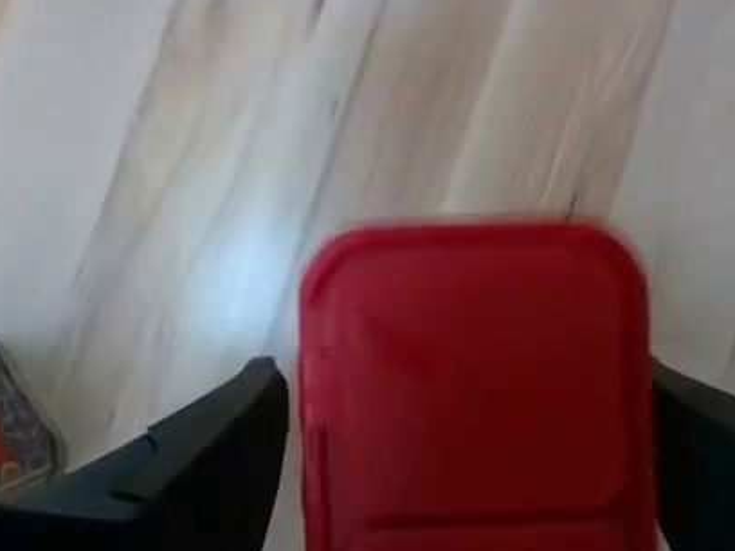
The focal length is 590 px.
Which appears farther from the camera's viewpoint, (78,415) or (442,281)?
(78,415)

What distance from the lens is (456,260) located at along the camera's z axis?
0.277ft

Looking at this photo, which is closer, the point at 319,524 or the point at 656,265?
the point at 319,524

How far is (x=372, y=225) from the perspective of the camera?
6.35 inches

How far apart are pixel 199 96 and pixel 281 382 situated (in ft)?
0.33

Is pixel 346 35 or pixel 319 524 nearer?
pixel 319 524

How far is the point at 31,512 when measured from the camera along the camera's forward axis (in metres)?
0.04

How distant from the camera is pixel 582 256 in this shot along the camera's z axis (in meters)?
0.08

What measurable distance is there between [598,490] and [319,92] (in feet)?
0.41

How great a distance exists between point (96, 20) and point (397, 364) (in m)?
0.14

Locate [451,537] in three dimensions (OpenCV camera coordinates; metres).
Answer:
(0.012, 0.037, 0.081)

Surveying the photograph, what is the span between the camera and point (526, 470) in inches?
3.20

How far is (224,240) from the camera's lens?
16.2 centimetres

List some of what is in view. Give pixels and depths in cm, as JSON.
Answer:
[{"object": "lid", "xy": [321, 407], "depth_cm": 8.4}, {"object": "red spice tin", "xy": [474, 371], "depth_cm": 8.2}]

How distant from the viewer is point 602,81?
16.2 cm

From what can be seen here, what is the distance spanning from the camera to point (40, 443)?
152 millimetres

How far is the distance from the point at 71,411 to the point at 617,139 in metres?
0.17

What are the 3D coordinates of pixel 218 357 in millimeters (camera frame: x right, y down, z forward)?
(-40, 22, 160)
